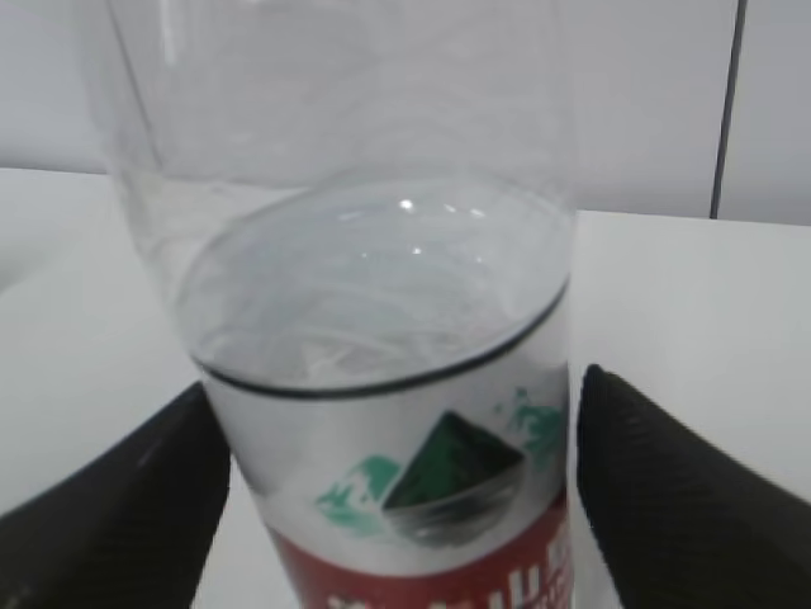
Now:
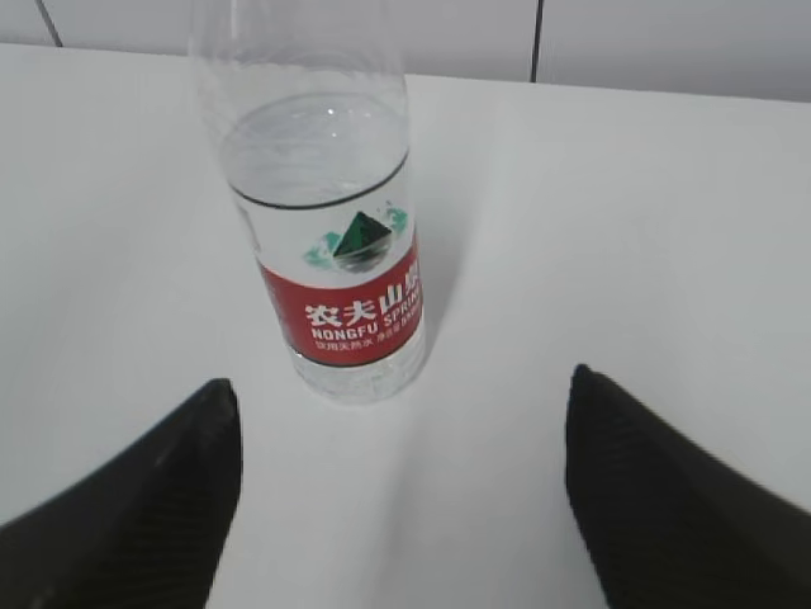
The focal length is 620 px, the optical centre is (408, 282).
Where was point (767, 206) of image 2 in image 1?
out of view
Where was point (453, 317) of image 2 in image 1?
hidden
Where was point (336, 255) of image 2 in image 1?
[389, 508]
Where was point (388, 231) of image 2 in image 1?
[517, 457]
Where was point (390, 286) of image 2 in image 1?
[516, 570]
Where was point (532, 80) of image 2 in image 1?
[713, 216]
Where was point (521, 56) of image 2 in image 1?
[700, 185]
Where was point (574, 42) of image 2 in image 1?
[778, 168]
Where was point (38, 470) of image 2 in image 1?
out of view
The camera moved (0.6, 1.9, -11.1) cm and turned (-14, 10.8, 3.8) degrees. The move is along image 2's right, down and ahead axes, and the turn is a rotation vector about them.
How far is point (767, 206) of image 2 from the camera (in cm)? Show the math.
In image 1: out of view, so can't triangulate
Depth by eye ≈ 34.8 cm
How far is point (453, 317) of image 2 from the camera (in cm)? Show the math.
In image 1: hidden, so can't triangulate
Depth by eye ≈ 31.3 cm
